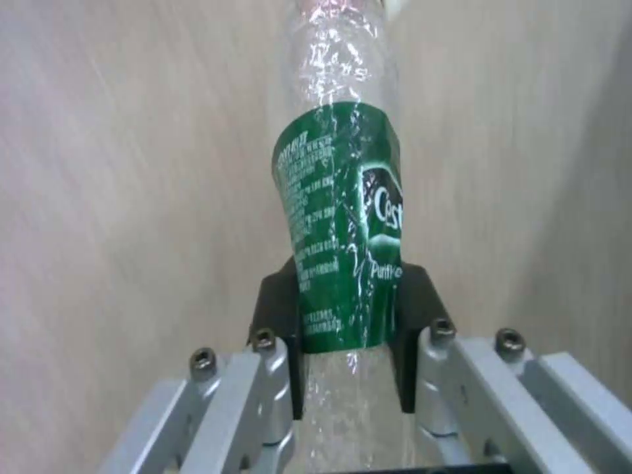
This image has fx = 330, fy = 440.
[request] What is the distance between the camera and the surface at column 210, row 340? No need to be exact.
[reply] Estimated at 0.17 m.
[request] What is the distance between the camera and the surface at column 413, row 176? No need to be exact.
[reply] Estimated at 0.23 m.
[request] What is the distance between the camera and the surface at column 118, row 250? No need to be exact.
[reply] Estimated at 0.17 m.
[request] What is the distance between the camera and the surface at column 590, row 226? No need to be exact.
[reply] Estimated at 0.27 m.
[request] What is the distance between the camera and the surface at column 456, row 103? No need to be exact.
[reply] Estimated at 0.27 m.
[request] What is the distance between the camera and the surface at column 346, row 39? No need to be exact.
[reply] Estimated at 0.10 m.
